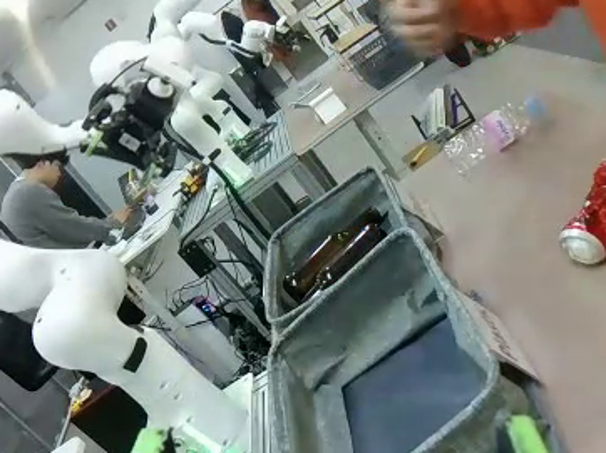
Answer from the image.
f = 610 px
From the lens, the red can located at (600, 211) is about 566mm away.
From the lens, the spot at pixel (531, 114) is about 889mm away.
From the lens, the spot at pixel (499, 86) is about 3464mm away.
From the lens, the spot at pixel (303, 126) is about 2442mm away.
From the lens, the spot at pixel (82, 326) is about 856mm away.
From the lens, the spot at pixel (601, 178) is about 595mm away.
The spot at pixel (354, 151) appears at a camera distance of 3069mm.
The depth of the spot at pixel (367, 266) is 649mm.
